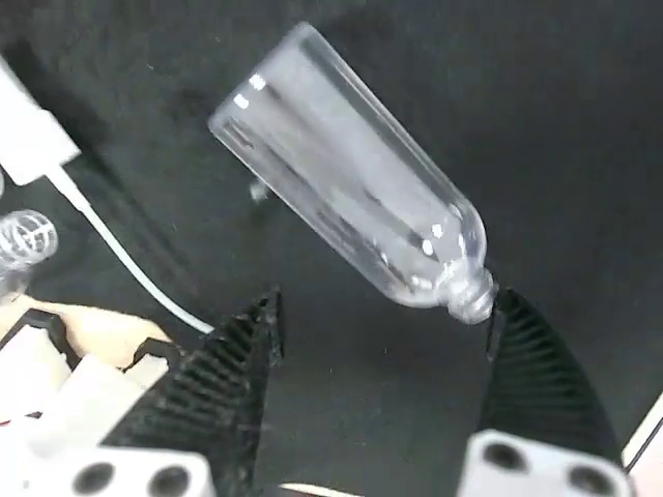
> From this vantage point, how far off is the surface at x=492, y=85? Give it in centimeters. Answer in a sentence.
Its depth is about 15.5 cm.
> the depth at the surface at x=229, y=212? Give it in centimeters. Tell me briefly.
Somewhere near 18.2 cm.
> Along the viewing direction, how far away is the surface at x=104, y=468? Give it in centimeters. Tell me briefly.
7.4 cm from the camera.
> How far off is the surface at x=596, y=164 from whoever took this picture? Give it in centimeters. Tell me briefly.
About 16.5 cm from the camera.
> Find the distance between the surface at x=352, y=67 and the camera. Give it in centimeters. Tell me briefly.
Around 15.4 cm.
> For this image, determine the depth of the surface at x=195, y=135. Give it in centimeters. Answer in a sentence.
Its depth is about 16.8 cm.
